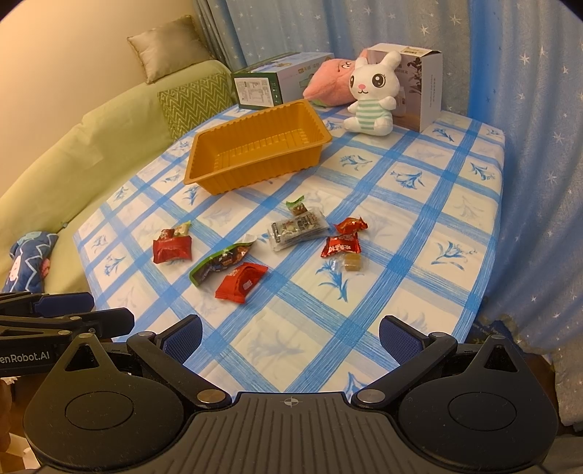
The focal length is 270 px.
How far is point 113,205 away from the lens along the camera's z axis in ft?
1.95

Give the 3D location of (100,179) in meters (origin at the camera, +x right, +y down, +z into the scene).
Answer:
(-1.137, -0.432, 1.299)

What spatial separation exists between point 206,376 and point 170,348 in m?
0.23

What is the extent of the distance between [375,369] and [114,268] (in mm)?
478

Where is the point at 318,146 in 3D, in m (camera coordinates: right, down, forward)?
(0.047, -0.184, 0.448)

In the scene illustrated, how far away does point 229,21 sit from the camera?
3.655 feet

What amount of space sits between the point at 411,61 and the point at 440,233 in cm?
36.6

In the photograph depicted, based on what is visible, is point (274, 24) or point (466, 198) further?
point (274, 24)

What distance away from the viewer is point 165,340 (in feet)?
0.30

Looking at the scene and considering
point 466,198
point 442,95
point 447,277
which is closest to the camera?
point 447,277

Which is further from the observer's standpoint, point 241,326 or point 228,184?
point 228,184

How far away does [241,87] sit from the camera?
71.2 cm

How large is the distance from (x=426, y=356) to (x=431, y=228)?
336 millimetres

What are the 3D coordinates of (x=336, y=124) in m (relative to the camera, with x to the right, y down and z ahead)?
(0.107, -0.304, 0.595)

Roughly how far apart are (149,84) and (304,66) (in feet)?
3.72

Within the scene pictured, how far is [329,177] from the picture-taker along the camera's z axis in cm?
47.2

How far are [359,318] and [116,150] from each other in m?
1.59

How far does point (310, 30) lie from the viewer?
0.77 m

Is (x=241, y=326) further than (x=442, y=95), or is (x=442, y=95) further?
(x=442, y=95)

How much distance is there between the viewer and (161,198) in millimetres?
551

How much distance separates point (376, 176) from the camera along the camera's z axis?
449 millimetres

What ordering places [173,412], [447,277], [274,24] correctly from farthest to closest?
[274,24], [447,277], [173,412]

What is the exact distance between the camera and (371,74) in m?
0.44
